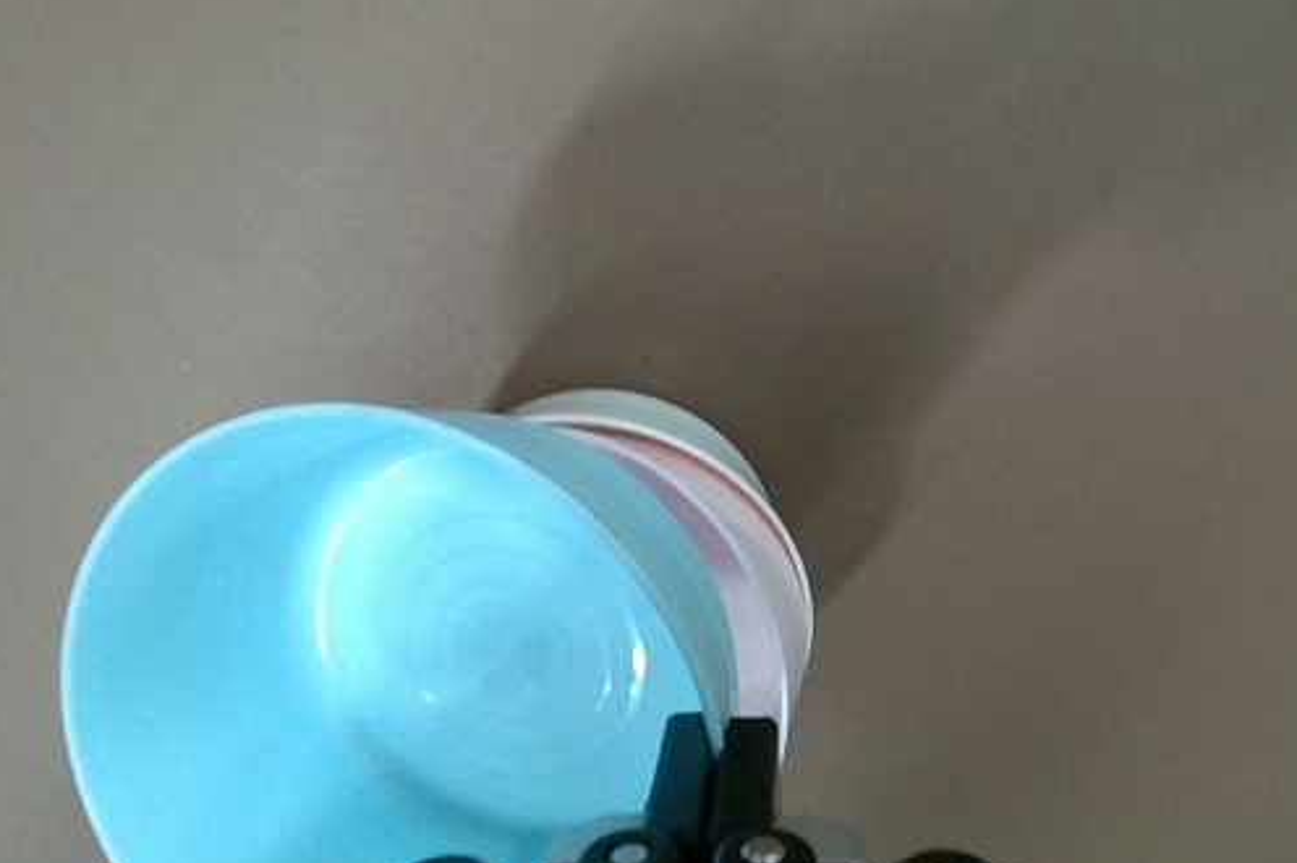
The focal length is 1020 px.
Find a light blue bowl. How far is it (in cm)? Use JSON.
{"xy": [377, 639], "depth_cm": 20.8}
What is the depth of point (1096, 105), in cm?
26.5
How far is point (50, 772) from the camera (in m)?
0.338
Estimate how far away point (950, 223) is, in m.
0.277
